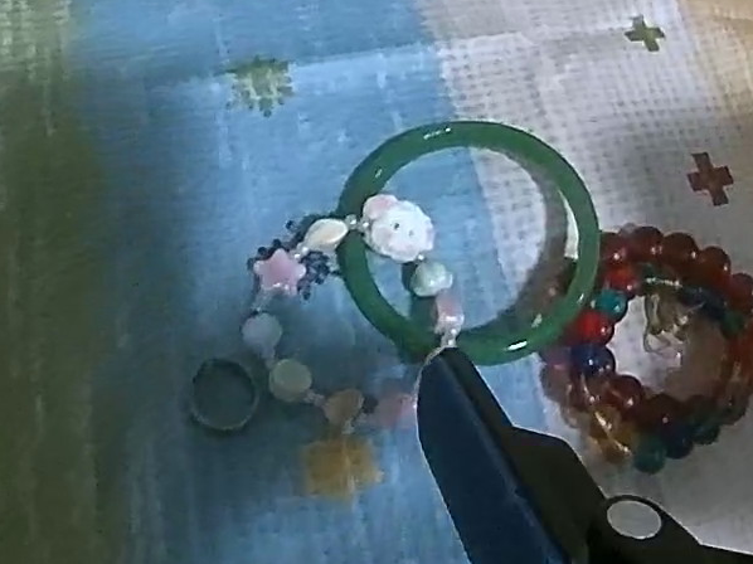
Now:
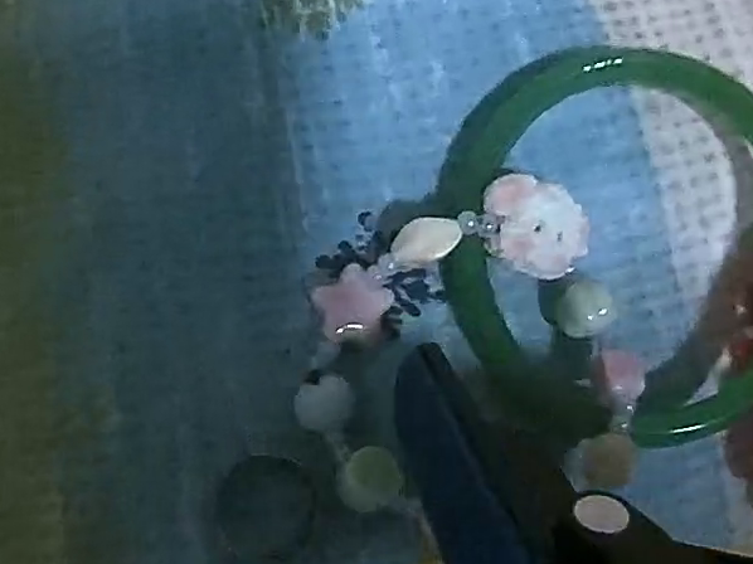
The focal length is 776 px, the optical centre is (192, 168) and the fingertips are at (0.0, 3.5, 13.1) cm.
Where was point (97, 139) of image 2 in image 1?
[120, 171]
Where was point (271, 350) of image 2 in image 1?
[228, 299]
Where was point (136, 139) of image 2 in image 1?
[145, 172]
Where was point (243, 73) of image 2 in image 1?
[216, 135]
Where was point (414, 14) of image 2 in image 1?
[328, 100]
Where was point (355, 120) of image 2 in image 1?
[286, 166]
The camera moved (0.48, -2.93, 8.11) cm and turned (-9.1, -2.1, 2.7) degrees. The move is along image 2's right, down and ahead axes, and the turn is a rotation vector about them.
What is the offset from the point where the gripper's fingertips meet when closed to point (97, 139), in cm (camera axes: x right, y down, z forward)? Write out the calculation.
Match in image 1: (120, 171)
Lens distortion: small
Without the rotation = (120, 171) rotated by (9.1, 2.1, -2.7) degrees = (145, 50)
Parallax in y = 50 - 139 = -89 px
Pixels from centre = 50 - 168 = -118 px
Depth = (focal length × move down - pixels from centre × move ahead) / parallax = (776 × (-2.93) - (-118) × 8.11) / (-89) = (-2273.68 - (-956.98)) / (-89) = -1316.7 / (-89) = 14.8 cm
Right of the camera = (x - centre x) × depth / focal length = (97 - 192) × 14.8 / 776 = -1.8 cm
Down from the camera = (y - centre y) × depth / focal length = (139 - 168) × 14.8 / 776 = -0.6 cm
Offset = (right, down, depth) - fingertips = (-1.8, -0.6, 14.8) - (0.0, 3.5, 13.1) = (-1.8, -4.1, 1.7) cm
Between the fingers? no
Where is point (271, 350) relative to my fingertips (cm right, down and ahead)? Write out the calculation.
Match in image 1: (228, 299)
Lens distortion: small
Without the rotation = (228, 299) rotated by (9.1, 2.1, -2.7) degrees = (259, 172)
Parallax in y = 172 - 350 = -178 px
Pixels from centre = 172 - 168 = 4 px
Depth = (focal length × move down - pixels from centre × move ahead) / parallax = (776 × (-2.93) - 4 × 8.11) / (-178) = (-2273.68 - 32.44) / (-178) = -2306.12 / (-178) = 13.0 cm
Right of the camera = (x - centre x) × depth / focal length = (271 - 192) × 13.0 / 776 = 1.3 cm
Down from the camera = (y - centre y) × depth / focal length = (350 - 168) × 13.0 / 776 = 3.0 cm
Offset = (right, down, depth) - fingertips = (1.3, 3.0, 13.0) - (0.0, 3.5, 13.1) = (1.3, -0.5, -0.1) cm
Between the fingers? yes
